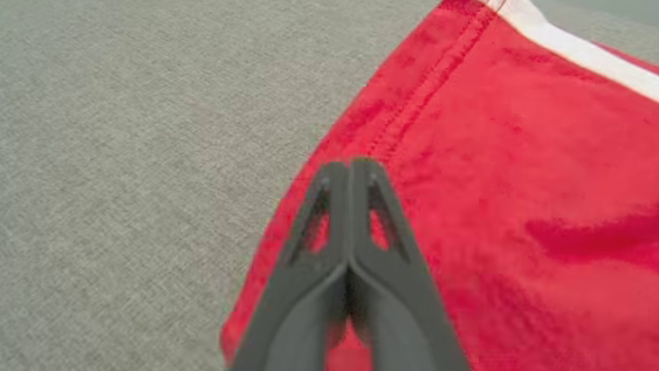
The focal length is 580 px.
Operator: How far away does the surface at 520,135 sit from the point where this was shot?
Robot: Roughly 163 millimetres.
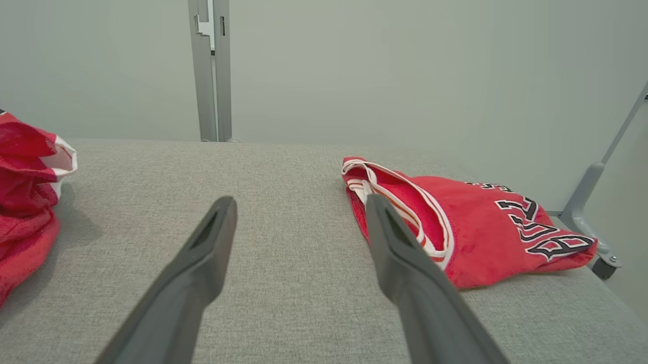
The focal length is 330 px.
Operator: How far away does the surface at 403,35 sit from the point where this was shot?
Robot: Roughly 687 millimetres.
